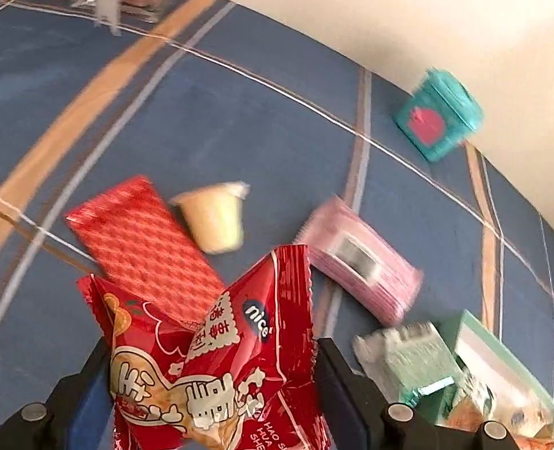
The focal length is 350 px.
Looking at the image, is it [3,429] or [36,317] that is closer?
[3,429]

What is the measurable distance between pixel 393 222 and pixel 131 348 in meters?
0.269

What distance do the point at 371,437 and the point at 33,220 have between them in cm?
21.1

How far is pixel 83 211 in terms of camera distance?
0.193m

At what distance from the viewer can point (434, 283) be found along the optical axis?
30.3 centimetres

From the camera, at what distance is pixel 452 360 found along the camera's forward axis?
219mm

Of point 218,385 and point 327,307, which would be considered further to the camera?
point 327,307

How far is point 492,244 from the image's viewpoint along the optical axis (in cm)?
38.6

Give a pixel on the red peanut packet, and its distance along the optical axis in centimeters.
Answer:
[215, 375], 8.5 centimeters

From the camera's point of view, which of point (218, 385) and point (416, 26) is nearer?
point (218, 385)

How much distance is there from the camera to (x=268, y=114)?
0.302 m

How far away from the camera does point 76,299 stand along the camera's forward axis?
0.563ft

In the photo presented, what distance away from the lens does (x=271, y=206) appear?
0.258 m

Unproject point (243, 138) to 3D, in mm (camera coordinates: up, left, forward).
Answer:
(70, 26, 277)

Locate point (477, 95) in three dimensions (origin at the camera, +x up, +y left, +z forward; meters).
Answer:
(0.192, -0.302, 0.432)

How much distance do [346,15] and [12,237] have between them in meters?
0.442

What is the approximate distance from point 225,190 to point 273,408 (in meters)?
0.132

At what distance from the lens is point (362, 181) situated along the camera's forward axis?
1.030 feet
